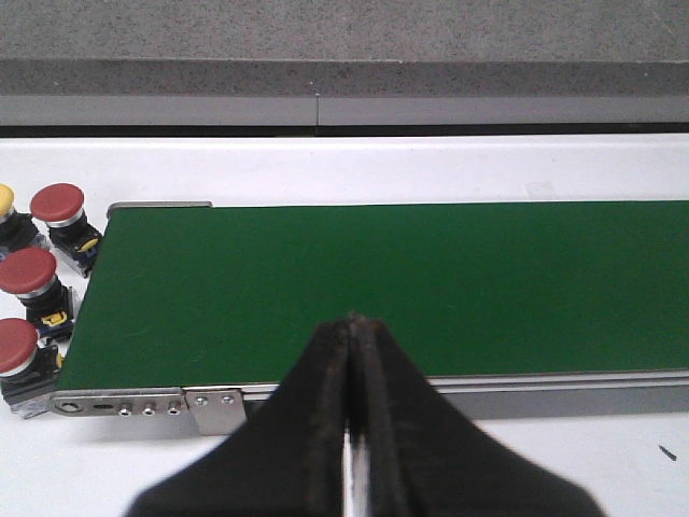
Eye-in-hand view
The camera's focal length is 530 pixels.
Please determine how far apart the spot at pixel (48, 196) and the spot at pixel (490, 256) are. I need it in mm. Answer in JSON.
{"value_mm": 337}
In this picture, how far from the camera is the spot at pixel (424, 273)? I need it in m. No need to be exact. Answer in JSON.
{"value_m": 0.38}
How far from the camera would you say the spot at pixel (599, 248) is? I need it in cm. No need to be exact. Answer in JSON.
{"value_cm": 40}
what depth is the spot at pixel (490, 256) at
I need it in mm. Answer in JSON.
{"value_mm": 393}
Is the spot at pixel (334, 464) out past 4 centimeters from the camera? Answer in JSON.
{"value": true}
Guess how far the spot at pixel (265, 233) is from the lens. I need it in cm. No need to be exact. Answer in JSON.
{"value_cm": 40}
